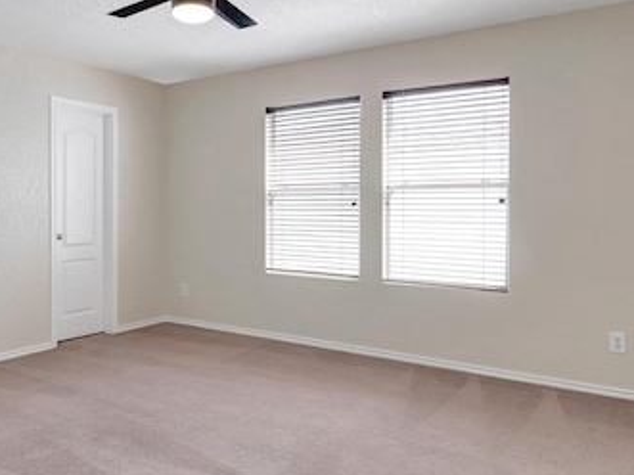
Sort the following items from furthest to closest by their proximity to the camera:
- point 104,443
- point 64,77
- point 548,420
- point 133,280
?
1. point 133,280
2. point 64,77
3. point 548,420
4. point 104,443

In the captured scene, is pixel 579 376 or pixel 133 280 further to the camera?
pixel 133 280

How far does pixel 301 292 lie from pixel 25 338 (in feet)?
7.84

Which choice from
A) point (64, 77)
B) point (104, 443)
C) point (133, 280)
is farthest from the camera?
point (133, 280)

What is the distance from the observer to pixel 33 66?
429 centimetres

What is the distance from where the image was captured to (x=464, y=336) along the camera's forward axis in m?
4.51

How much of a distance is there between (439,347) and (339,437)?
1673 mm

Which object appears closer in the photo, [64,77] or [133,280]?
[64,77]

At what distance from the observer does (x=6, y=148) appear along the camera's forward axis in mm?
4109

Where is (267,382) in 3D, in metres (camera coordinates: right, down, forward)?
(-0.37, 1.01, 4.02)

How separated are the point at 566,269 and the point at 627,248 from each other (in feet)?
1.18

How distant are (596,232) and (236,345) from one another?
2799mm

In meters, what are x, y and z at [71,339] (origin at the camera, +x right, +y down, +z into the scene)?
(-2.23, 0.94, 4.86)

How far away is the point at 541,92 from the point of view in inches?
165

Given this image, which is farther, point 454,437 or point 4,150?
point 4,150

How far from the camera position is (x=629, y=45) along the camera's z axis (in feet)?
13.0

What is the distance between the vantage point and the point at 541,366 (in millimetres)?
4281

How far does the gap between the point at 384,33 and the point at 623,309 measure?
2.43 m

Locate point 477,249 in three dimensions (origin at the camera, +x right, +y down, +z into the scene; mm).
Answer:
(1127, 81, 4491)

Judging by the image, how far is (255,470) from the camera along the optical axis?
8.76 ft

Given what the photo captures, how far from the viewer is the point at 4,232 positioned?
4136 mm

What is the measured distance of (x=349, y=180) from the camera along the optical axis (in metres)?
4.94

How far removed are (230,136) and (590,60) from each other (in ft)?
9.57
